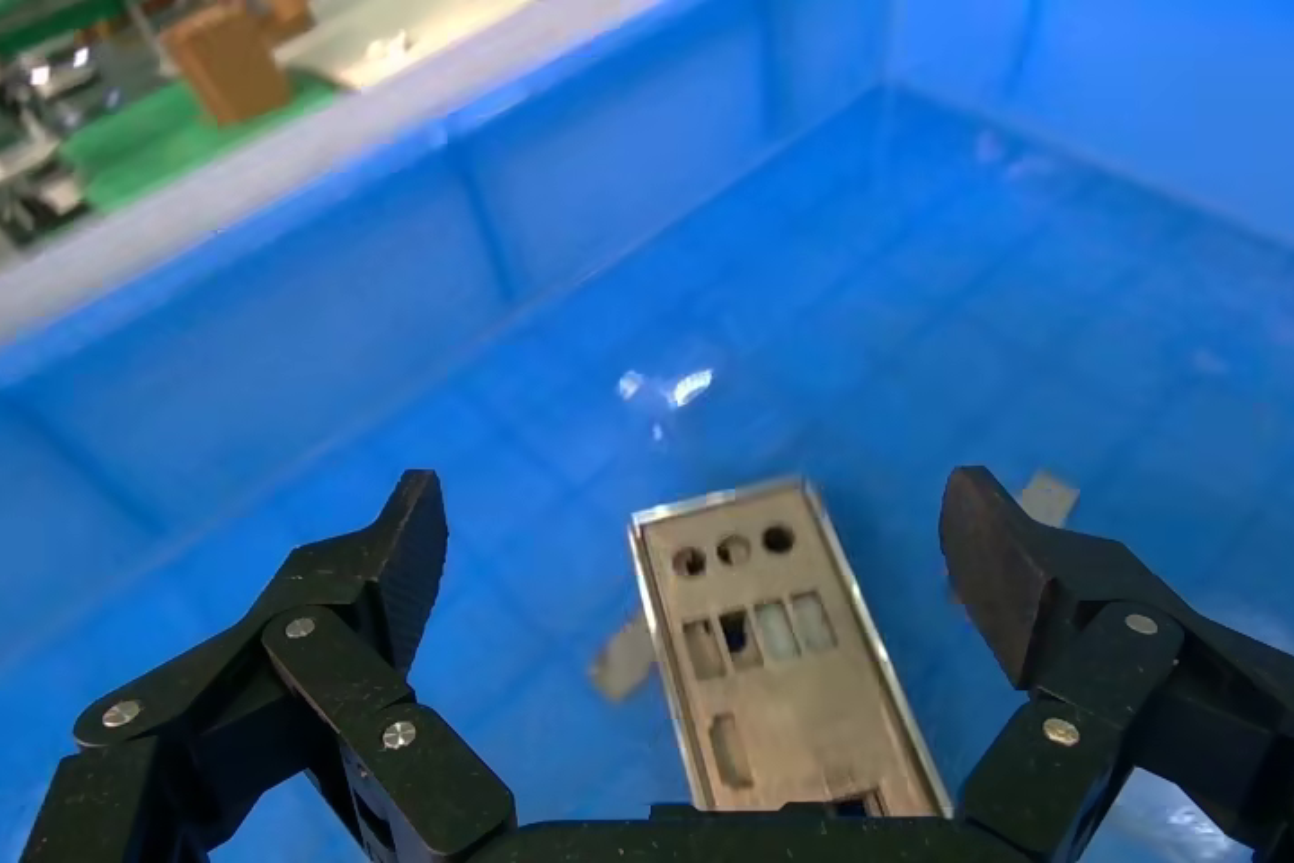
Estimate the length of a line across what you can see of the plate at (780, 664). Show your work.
Real span ≈ 4.6 cm
Edge pixels: (668, 695), (880, 640)
Span in pixels = √((880 - 668)² + (695 - 640)²) = 219 px
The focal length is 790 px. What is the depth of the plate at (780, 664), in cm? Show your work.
Distance = focal length × real span / span in pixels = 790 × 4.6 / 219 = 16.6 cm
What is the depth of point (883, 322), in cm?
24.2
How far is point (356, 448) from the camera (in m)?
0.24
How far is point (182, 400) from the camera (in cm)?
20.1
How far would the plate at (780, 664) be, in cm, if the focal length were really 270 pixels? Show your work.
Distance = focal length × real span / span in pixels = 270 × 4.6 / 219 = 5.7 cm
